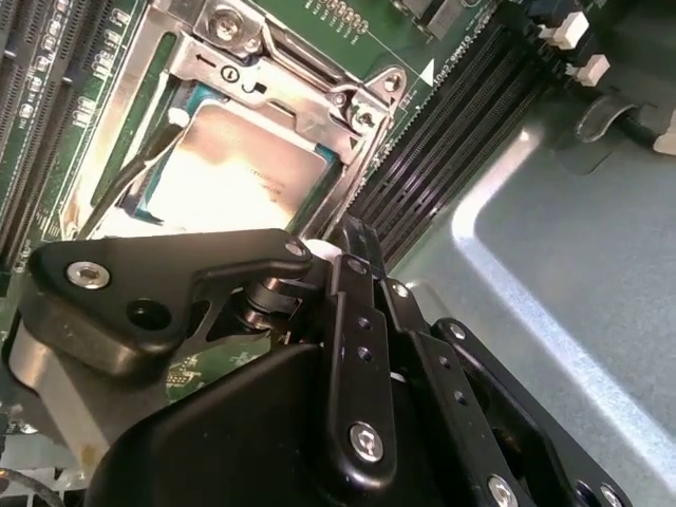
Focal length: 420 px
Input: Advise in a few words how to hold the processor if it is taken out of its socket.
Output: By its edges, avoiding the contacts
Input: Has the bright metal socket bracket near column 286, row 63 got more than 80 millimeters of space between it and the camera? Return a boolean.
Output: True
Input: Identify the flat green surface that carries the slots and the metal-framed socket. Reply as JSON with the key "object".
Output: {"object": "circuit board"}
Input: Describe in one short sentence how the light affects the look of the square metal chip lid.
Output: Bright light glares off the lid and washes out much of its surface.
